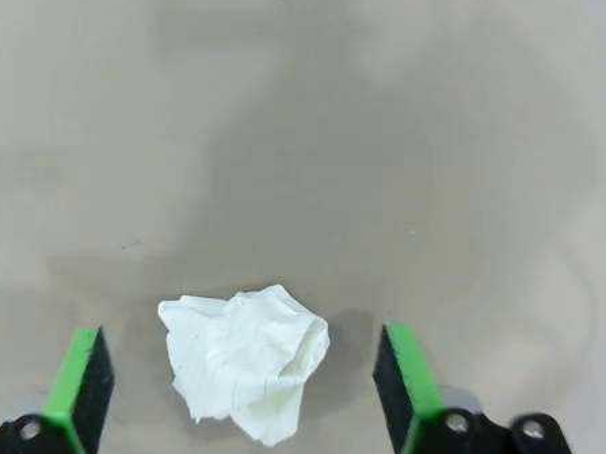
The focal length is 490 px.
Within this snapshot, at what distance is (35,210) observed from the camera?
5.76 inches

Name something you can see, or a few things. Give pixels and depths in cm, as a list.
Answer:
- paper (246,359): 12.3 cm

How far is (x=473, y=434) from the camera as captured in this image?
9.1 cm

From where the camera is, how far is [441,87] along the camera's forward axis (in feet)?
0.42

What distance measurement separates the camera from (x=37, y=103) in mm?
133

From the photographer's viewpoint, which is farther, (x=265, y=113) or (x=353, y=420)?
(x=353, y=420)

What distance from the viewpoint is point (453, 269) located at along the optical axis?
0.490 ft

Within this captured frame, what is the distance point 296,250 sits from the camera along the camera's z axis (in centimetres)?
14.8

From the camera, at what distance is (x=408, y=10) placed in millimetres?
121

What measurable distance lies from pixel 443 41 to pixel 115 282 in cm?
12.6

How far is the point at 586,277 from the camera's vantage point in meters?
0.15

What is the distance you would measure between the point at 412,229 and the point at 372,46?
5.4cm

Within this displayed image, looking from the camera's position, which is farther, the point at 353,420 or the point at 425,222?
the point at 353,420

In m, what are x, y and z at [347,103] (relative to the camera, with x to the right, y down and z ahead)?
(0.013, -0.033, 0.131)

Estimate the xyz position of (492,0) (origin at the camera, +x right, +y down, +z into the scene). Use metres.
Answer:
(0.054, -0.061, 0.119)

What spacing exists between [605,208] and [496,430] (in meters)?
0.09

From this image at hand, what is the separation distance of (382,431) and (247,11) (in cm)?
15.3

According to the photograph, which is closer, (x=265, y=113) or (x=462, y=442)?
(x=462, y=442)
